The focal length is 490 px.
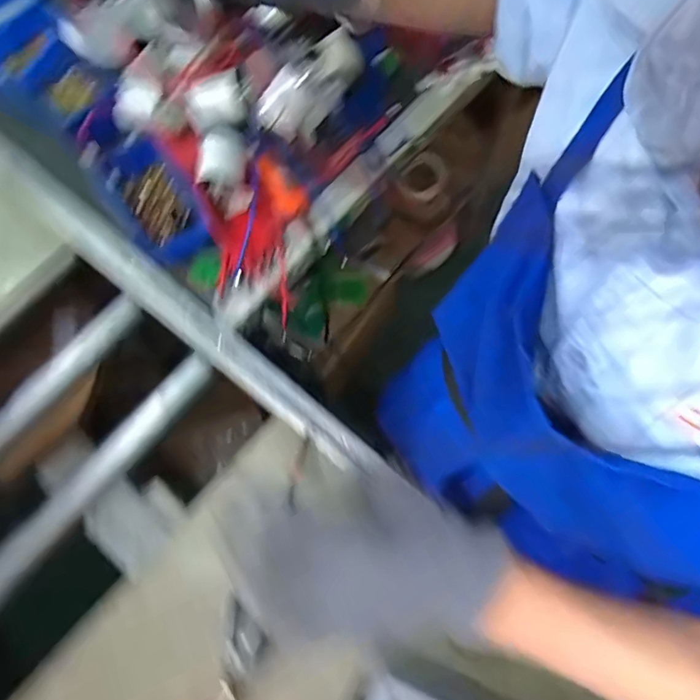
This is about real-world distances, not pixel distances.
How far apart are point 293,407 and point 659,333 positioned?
484 mm

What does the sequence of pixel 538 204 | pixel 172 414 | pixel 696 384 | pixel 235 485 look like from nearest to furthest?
pixel 696 384, pixel 538 204, pixel 235 485, pixel 172 414

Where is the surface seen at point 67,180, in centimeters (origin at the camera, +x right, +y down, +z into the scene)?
(-44.8, -26.9, 77.4)

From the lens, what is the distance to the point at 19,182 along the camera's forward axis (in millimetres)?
781

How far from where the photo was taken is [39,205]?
798mm

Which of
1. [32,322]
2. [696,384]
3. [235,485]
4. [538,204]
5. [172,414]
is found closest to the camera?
[696,384]

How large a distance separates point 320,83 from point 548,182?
1.750 ft

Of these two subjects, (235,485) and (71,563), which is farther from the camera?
(71,563)

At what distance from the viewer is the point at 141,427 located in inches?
26.04

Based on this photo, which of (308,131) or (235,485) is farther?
(308,131)

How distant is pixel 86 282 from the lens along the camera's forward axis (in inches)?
32.53

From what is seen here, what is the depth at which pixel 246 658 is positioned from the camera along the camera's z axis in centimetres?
50.8

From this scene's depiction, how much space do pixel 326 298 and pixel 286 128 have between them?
41.3 cm

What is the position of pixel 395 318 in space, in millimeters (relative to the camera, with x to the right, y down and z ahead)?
(135, -94, 1442)

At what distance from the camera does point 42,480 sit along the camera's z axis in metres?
0.839

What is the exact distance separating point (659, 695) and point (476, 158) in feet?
3.439

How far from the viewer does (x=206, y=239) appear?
0.671m

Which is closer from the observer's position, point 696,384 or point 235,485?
point 696,384

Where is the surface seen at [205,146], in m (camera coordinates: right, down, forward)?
(-0.193, -0.272, 0.651)

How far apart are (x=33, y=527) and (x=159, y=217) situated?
0.431 meters

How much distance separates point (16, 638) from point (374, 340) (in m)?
1.041

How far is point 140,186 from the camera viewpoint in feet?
2.332

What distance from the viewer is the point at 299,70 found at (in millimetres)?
659
